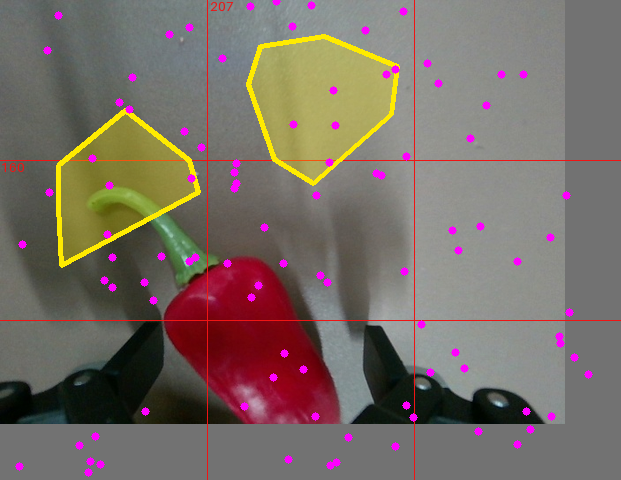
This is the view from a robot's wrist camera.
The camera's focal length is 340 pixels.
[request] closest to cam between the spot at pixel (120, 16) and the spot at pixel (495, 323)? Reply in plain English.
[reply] Going with the spot at pixel (120, 16).
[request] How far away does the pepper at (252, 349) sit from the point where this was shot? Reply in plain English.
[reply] It's roughly 11.5 cm from the lens.
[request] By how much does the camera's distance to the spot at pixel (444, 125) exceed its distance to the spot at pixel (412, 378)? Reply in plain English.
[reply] Just about 2.4 cm.
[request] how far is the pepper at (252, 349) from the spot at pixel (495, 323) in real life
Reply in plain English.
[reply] Straight line: 11.4 cm.
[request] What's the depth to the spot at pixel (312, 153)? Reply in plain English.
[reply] Maybe 13.0 cm.
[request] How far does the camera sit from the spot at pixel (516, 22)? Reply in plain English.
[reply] I'd say 12.4 cm.
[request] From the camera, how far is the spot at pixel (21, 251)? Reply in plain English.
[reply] I'd say 12.9 cm.
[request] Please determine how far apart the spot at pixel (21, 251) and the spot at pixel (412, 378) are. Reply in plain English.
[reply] Close to 14.7 cm.
